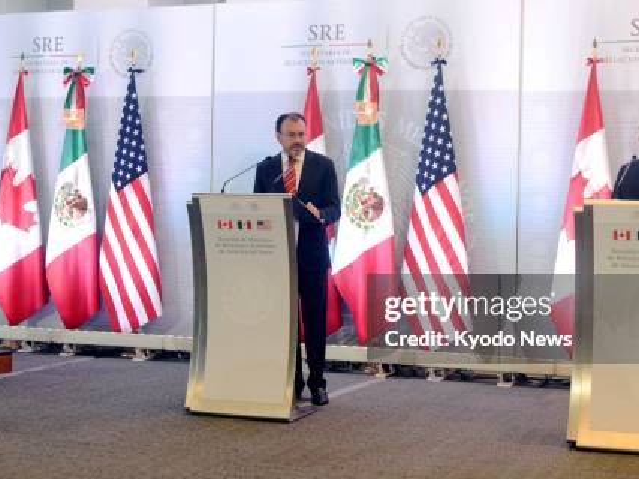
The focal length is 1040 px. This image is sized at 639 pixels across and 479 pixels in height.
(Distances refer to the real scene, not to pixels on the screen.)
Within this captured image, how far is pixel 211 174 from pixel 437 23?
6.17 feet

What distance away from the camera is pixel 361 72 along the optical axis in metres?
6.97

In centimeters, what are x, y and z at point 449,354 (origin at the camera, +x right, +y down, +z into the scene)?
(84, 74, 681)

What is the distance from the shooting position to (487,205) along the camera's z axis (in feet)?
22.4

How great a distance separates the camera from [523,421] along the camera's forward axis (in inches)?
209

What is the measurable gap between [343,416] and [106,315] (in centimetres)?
307

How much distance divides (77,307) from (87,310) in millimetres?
81

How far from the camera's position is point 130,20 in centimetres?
760

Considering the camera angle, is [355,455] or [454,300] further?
[454,300]

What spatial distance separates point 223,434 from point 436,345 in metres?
2.50

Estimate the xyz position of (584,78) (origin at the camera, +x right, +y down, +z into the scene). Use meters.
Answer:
(1.67, -1.02, 6.65)

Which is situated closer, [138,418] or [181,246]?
[138,418]

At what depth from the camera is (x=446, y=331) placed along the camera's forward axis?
6.82m

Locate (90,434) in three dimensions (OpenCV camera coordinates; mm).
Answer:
(-1016, 867, 4605)

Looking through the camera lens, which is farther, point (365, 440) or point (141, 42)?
point (141, 42)

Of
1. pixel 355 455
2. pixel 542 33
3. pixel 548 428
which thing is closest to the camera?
pixel 355 455

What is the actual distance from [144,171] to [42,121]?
1.02 meters

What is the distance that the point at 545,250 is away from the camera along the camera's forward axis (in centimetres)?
672

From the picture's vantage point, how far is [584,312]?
14.8 feet

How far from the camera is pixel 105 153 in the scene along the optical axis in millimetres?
7670

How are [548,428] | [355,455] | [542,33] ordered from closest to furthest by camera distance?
[355,455], [548,428], [542,33]

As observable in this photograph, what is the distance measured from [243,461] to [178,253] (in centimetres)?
352

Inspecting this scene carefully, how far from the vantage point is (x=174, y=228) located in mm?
7496
